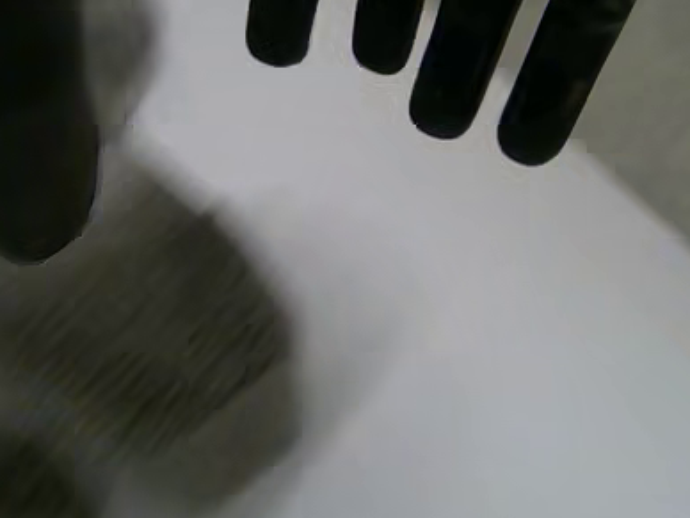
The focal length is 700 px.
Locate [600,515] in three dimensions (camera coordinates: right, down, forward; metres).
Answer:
(0.111, 0.111, 0.323)

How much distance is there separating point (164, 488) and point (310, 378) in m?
0.07

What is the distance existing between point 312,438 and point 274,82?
0.23 m

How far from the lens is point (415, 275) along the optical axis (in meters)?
0.36

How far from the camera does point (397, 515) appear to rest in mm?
258

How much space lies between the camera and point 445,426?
0.30 metres

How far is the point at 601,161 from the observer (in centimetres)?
64.1

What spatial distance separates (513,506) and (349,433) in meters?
0.08

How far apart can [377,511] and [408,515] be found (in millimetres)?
14

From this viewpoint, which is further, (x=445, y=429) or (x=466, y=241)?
(x=466, y=241)

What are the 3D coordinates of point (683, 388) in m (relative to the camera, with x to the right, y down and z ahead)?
(0.206, 0.078, 0.448)

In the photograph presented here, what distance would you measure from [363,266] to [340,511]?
126 mm

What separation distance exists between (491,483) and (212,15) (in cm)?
30.7

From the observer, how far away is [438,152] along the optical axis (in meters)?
0.46

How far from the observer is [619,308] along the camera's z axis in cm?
46.7

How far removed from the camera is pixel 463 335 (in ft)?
1.13

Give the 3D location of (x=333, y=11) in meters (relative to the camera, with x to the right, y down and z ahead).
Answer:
(-0.009, -0.186, 0.514)

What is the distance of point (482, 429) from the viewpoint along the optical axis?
1.018 ft

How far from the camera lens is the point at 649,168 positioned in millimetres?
626
